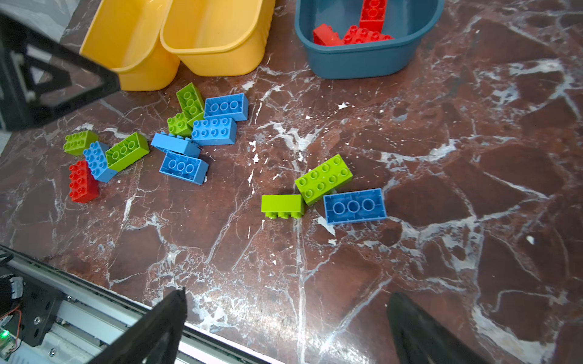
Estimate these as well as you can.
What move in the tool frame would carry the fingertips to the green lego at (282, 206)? right: 0.1 centimeters / down: 4.4 centimeters / forward: 14.2 centimeters
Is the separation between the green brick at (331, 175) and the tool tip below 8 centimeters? no
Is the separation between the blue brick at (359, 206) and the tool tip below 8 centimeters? no
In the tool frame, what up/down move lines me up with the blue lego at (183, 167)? down: 3.2 centimeters
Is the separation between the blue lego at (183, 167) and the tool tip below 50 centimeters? yes
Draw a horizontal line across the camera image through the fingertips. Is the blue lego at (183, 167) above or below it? above
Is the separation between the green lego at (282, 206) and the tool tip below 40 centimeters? yes
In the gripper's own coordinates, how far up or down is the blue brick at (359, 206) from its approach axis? down: 3.8 centimeters
